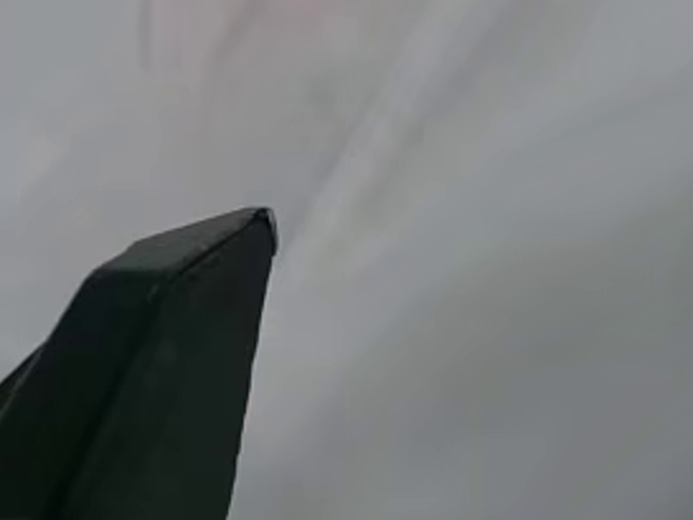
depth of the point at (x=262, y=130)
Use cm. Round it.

22 centimetres

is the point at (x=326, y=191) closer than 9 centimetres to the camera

No

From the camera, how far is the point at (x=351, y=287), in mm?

193 millimetres

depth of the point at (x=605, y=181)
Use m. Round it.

0.19 metres

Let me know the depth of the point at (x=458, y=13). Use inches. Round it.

9 inches

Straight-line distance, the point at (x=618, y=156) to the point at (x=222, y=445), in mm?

128 millimetres

